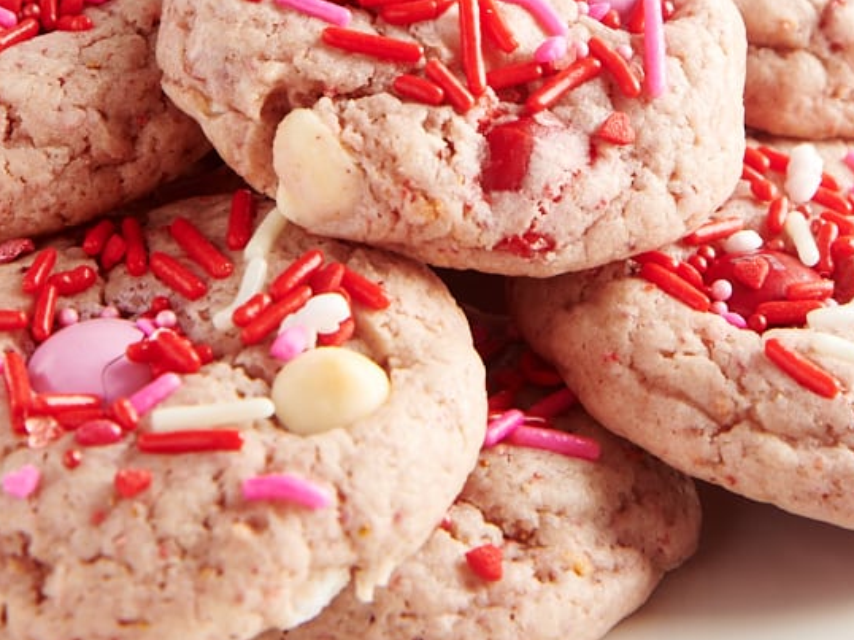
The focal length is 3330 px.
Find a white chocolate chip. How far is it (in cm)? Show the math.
Position in the image: (327, 389)
Edges: (273, 404), (386, 377)
Apparent span = √((386 − 273)² + (404 − 377)²) = 116 px
True span ≈ 1.2 cm
Distance = focal length × true span ÷ apparent span = 3330 × 1.2 ÷ 116 = 34.4 cm
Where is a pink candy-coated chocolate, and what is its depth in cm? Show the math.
Position in the image: (89, 359)
Edges: (29, 367), (145, 362)
Apparent span = √((145 − 29)² + (367 − 362)²) = 116 px
True span ≈ 1.2 cm
Distance = focal length × true span ÷ apparent span = 3330 × 1.2 ÷ 116 = 34.4 cm
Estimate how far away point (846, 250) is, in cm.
38.2
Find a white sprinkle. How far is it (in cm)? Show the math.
Position in the image: (210, 415)
Edges: (146, 423), (272, 407)
Apparent span = √((272 − 146)² + (423 − 407)²) = 127 px
True span ≈ 1.3 cm
Distance = focal length × true span ÷ apparent span = 3330 × 1.3 ÷ 127 = 34.1 cm
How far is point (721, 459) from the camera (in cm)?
36.6
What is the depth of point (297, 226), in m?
0.370
